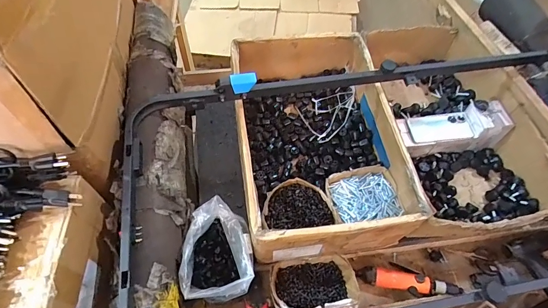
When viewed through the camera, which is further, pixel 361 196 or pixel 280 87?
pixel 280 87

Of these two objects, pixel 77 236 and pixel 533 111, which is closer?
pixel 77 236

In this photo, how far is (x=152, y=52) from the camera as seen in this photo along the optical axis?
0.839 meters

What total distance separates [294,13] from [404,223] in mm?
1825

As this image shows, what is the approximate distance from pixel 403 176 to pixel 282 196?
26.8cm

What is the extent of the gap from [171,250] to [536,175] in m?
0.885

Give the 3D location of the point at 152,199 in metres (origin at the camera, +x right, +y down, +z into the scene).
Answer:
(-0.226, 0.085, 0.644)

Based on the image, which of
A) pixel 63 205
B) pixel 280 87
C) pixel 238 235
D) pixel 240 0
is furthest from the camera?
pixel 240 0

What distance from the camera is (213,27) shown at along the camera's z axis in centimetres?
216.0

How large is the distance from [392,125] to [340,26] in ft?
5.098

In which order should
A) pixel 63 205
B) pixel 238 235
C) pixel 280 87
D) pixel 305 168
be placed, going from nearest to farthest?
pixel 63 205 → pixel 238 235 → pixel 305 168 → pixel 280 87

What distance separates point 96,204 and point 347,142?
60.3 centimetres

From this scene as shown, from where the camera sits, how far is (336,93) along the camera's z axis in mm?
979

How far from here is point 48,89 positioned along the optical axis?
19.90 inches

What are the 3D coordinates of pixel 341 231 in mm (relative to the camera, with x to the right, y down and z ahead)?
(126, 145, 641)

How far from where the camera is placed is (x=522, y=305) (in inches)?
54.42

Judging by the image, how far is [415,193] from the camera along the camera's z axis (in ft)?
2.311

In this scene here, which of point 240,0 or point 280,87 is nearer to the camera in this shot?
point 280,87

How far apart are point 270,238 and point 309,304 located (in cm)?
20.2

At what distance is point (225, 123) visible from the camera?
97.2 cm

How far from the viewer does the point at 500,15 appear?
1.120 metres

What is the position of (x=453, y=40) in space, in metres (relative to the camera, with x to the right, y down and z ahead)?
(0.553, -0.350, 1.066)

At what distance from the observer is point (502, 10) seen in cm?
111.6
